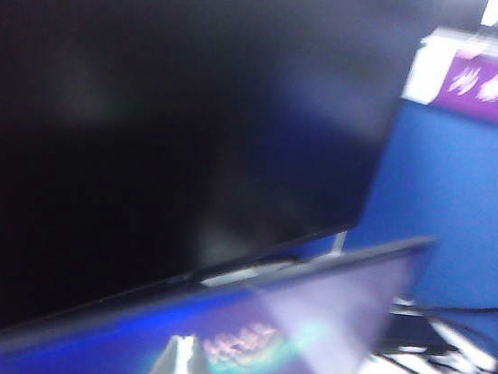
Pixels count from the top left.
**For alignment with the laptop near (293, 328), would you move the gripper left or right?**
Right

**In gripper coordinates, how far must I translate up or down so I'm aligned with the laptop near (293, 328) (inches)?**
Down by 7 inches

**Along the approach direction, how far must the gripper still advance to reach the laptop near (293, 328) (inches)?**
About 6 inches

